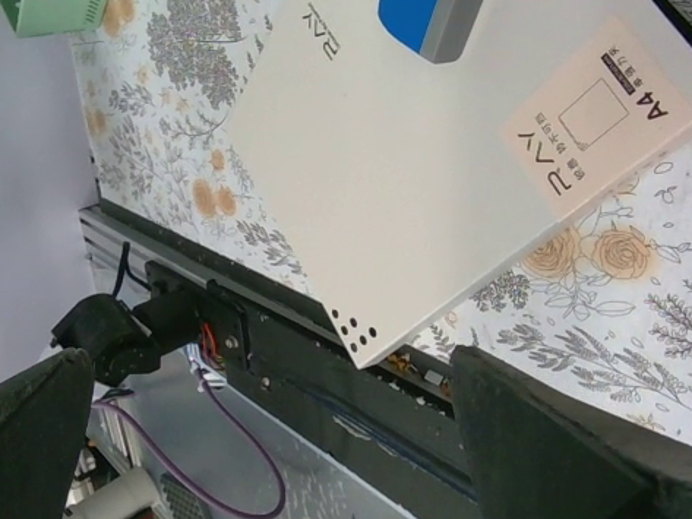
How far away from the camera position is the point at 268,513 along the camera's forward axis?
2.420 feet

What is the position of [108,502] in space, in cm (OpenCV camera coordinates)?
(-39.1, 40.2, 99.4)

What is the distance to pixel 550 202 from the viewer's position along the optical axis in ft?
1.091

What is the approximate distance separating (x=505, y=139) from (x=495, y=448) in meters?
0.249

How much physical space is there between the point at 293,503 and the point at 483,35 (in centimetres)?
53.7

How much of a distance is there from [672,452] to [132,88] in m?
0.658

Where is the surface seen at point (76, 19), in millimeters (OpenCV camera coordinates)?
(-278, -248, 630)

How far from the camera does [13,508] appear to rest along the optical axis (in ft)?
0.320

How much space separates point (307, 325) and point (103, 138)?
0.381 m

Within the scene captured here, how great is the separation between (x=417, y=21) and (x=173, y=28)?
0.305 metres

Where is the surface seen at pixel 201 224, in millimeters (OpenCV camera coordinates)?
(-150, -36, 641)

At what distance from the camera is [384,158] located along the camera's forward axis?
0.415 meters

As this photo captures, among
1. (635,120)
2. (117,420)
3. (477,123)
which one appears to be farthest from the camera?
(117,420)

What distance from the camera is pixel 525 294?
386mm

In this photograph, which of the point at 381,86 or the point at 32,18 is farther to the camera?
the point at 32,18

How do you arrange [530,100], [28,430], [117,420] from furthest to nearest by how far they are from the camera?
1. [117,420]
2. [530,100]
3. [28,430]

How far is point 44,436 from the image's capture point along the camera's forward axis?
0.366 ft

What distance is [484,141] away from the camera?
0.354 meters

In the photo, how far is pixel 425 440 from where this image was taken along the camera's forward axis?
493 millimetres

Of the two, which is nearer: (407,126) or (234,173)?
(407,126)

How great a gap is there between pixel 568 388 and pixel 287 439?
1.120ft

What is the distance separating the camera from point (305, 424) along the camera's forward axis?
0.611 meters

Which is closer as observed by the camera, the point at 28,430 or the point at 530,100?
the point at 28,430
